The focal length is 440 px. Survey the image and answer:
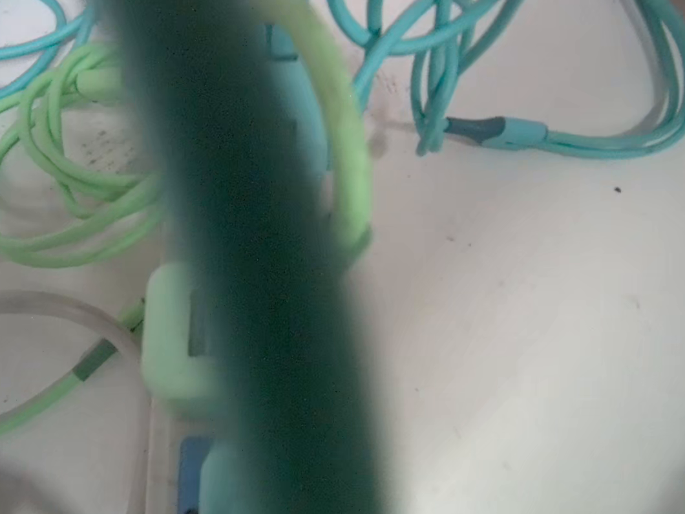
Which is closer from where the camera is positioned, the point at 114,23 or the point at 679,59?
the point at 114,23

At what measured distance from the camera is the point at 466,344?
0.170m

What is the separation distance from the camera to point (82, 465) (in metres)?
0.123

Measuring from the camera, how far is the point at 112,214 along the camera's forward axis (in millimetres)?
136

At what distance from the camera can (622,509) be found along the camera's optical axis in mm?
170

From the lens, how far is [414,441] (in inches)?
6.12

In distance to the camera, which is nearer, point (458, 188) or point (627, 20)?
point (458, 188)

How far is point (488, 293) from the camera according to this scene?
17.8 cm

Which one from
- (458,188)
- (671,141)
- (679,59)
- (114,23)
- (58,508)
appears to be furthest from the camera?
(679,59)

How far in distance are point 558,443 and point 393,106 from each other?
0.135m

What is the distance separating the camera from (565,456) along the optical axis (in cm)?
17.0

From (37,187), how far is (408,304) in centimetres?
14.0

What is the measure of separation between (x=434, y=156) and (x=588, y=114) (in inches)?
2.99

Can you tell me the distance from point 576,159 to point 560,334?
7.2 cm

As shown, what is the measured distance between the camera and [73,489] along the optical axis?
12.0 centimetres

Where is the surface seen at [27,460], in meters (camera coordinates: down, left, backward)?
(0.059, 0.098, -0.118)

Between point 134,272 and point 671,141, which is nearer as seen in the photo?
point 134,272

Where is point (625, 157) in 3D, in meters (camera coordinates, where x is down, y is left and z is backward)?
(-0.038, -0.115, -0.208)

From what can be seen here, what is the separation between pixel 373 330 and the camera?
161 mm

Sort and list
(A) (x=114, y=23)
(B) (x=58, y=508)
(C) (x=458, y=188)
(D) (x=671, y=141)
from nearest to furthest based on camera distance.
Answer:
(B) (x=58, y=508), (A) (x=114, y=23), (C) (x=458, y=188), (D) (x=671, y=141)

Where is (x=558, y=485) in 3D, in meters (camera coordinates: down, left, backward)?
(0.076, -0.075, -0.166)

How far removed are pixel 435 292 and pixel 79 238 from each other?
0.427 ft

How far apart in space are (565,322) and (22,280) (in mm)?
199
